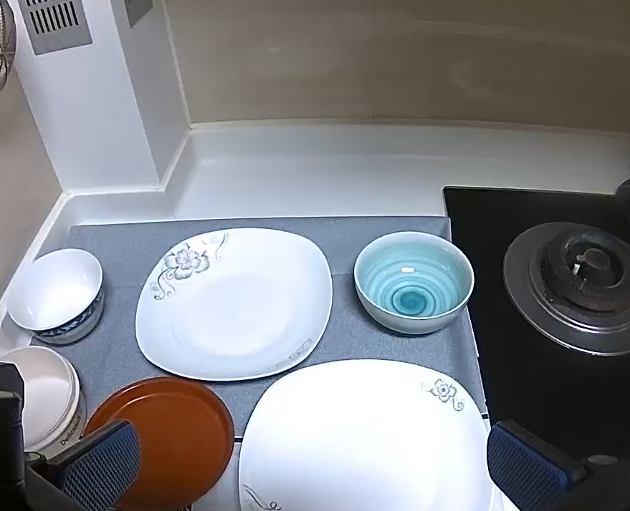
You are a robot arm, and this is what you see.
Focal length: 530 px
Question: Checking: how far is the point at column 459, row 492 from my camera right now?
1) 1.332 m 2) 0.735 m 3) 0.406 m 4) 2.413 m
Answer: 3

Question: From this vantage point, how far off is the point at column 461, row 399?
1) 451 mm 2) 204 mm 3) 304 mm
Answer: 1

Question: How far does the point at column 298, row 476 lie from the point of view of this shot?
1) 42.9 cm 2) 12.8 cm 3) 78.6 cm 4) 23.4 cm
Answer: 1

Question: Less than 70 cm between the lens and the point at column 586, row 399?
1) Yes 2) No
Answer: 1

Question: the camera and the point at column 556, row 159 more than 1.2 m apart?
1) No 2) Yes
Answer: 1

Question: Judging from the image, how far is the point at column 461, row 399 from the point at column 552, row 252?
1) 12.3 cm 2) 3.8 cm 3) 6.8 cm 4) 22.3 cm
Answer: 4

